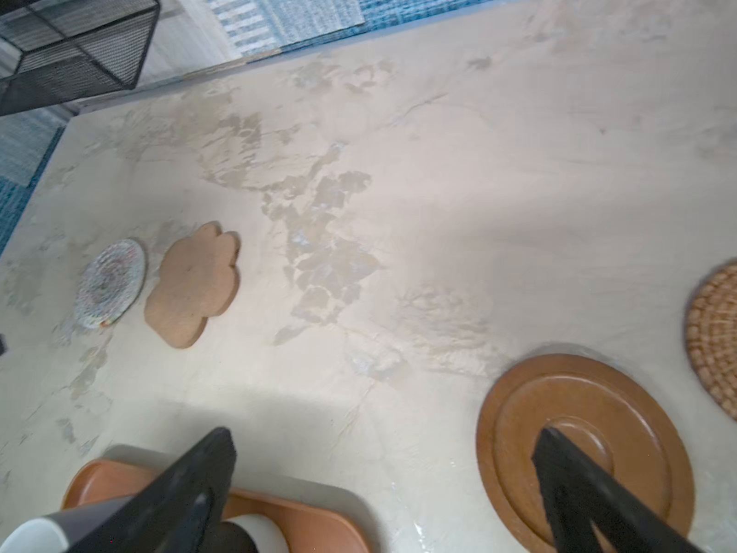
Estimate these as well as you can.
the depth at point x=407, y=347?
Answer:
9.4 inches
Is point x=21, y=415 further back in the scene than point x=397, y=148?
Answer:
yes
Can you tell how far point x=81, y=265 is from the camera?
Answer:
17.2 inches
